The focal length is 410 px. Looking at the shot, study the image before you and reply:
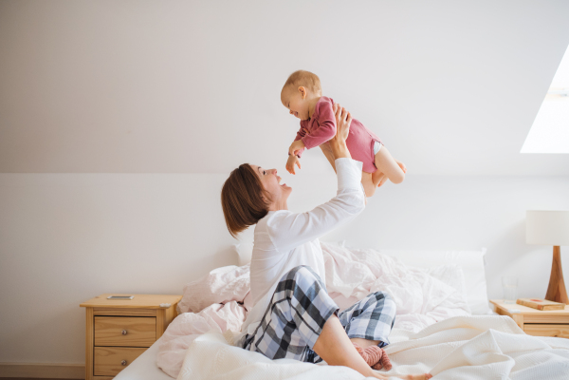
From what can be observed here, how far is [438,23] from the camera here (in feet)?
7.16

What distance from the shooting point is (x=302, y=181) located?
2.92 m

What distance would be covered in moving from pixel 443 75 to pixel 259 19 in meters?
1.12

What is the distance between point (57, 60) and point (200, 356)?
2067 mm

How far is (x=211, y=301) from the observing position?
219cm

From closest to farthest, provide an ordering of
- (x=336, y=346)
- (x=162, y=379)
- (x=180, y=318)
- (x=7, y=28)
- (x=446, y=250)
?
(x=336, y=346) < (x=162, y=379) < (x=180, y=318) < (x=7, y=28) < (x=446, y=250)

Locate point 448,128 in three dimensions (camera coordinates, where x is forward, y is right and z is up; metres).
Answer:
(2.66, 1.07, 0.40)

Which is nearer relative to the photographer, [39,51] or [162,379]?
[162,379]

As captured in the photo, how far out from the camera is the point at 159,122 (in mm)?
2666

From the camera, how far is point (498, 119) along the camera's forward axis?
2604mm

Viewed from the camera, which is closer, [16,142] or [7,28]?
[7,28]

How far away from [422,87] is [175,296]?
2.07 meters

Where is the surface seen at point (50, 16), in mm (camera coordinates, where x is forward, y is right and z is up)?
(2262, -1299, 961)

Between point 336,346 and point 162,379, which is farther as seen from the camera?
point 162,379

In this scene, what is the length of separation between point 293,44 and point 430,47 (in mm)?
763

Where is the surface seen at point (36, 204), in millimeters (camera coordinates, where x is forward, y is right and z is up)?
(2963, -1805, -107)

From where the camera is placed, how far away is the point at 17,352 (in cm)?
291

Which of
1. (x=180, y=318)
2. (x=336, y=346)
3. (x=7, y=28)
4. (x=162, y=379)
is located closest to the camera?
(x=336, y=346)

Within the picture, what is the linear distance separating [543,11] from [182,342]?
2.39m

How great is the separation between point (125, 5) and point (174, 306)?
1774 mm

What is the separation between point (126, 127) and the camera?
2695 mm

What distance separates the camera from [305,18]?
218 cm

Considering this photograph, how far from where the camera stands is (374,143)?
5.14 ft
